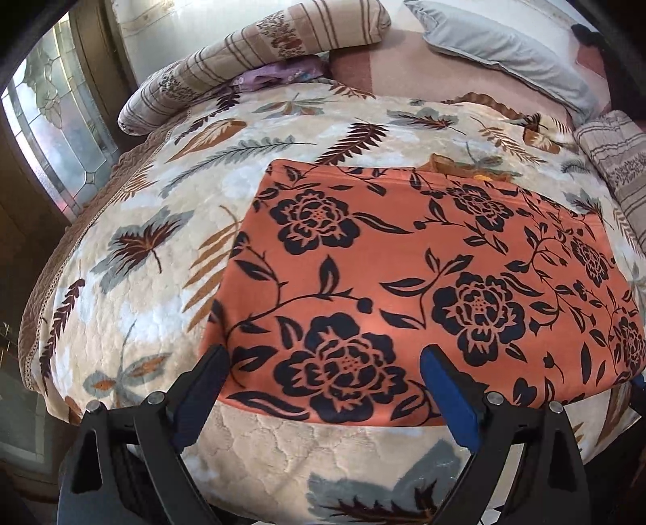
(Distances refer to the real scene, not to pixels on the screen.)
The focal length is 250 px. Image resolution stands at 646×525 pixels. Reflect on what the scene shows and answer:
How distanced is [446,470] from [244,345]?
0.163 m

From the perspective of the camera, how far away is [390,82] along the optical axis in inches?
17.51

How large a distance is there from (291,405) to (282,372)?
2.2cm

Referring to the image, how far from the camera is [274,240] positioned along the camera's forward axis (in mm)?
193

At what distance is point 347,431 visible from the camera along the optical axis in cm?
13.6

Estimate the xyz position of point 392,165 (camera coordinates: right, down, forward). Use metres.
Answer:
(0.092, -0.146, 0.293)

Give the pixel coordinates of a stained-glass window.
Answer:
(61, 133)

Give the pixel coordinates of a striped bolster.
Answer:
[250,53]

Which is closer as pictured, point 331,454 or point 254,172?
point 331,454

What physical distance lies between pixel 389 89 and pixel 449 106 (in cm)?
15.1

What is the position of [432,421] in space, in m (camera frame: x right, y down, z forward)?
(0.064, 0.084, 0.117)

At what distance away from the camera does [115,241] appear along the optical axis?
0.253 meters

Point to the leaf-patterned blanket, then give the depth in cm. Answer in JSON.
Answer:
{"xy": [162, 283], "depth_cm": 20.7}

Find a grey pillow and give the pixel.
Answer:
(505, 53)

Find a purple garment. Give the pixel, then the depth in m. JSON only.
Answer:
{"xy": [279, 73], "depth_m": 0.413}

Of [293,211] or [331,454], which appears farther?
[293,211]

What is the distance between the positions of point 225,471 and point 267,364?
0.091 meters

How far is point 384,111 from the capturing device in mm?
400

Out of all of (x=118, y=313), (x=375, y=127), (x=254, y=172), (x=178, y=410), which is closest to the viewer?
(x=178, y=410)

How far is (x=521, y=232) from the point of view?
0.190 m

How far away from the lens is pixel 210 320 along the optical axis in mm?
152

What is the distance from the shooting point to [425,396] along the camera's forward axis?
122mm

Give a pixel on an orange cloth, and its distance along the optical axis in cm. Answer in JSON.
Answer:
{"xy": [404, 283], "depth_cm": 16.7}
